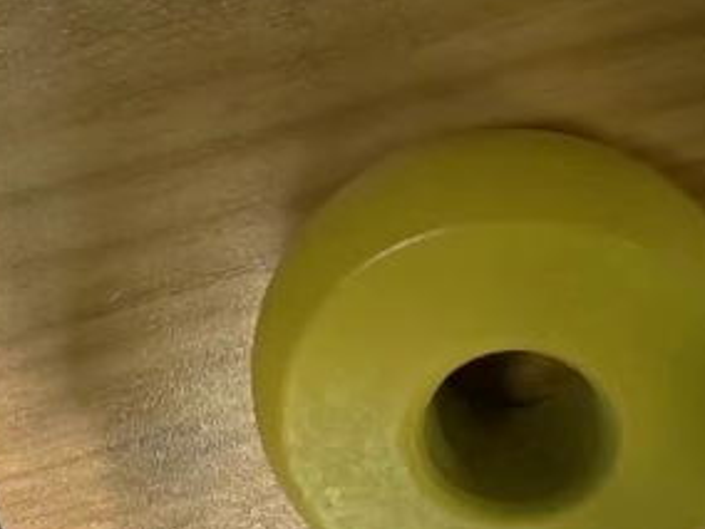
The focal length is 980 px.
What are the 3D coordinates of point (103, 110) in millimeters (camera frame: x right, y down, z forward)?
(-24, -15, 96)

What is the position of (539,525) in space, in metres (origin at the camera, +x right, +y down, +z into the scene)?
(0.017, 0.024, 0.089)

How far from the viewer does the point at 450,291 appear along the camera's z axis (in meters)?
0.079

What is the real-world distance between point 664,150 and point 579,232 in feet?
0.070

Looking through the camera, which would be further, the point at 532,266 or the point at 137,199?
the point at 137,199

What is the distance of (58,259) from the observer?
0.104 m

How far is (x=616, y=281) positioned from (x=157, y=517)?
66 millimetres

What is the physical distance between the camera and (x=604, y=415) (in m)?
0.086

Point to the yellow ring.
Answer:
(507,296)

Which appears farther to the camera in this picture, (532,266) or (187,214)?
(187,214)

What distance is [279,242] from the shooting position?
100 millimetres

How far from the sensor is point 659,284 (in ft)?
0.253

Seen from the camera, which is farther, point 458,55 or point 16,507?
point 16,507

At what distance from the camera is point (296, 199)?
0.321ft

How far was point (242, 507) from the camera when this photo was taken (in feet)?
0.381

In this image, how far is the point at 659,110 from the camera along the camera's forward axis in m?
0.089

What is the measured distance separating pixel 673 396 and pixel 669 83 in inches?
1.15
